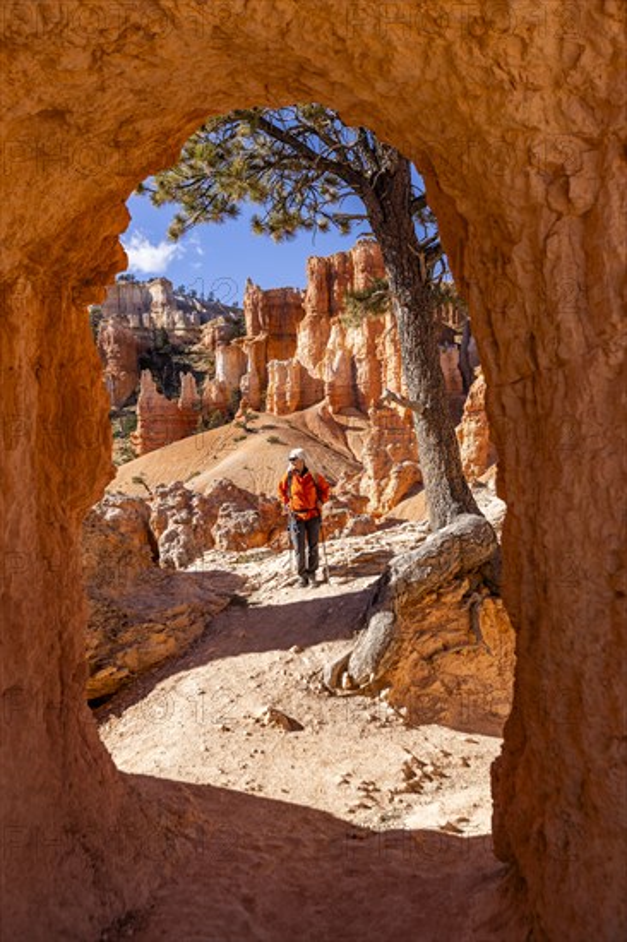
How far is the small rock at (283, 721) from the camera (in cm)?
555.5
